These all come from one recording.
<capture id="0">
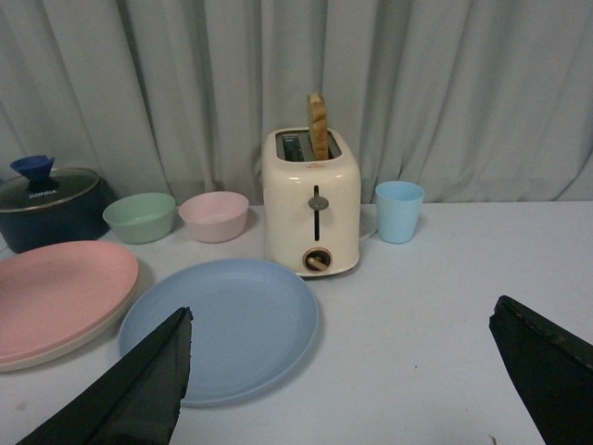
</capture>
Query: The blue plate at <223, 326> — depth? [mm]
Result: 449
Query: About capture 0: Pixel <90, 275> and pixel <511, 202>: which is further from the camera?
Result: pixel <511, 202>
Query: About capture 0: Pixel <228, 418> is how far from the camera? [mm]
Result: 350
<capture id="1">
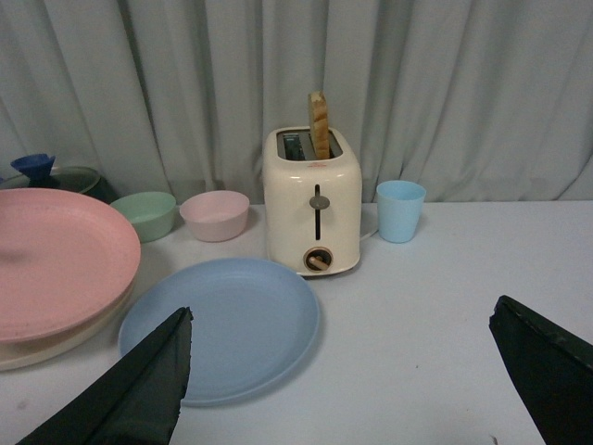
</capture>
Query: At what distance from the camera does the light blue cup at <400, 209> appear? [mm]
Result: 566
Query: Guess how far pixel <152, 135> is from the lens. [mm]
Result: 648
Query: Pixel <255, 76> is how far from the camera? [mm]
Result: 583
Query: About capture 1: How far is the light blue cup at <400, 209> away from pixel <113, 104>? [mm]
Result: 494
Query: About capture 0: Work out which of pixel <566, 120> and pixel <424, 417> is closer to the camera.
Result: pixel <424, 417>
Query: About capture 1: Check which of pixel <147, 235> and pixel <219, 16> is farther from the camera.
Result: pixel <147, 235>
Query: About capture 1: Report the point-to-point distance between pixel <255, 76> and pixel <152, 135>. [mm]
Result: 216
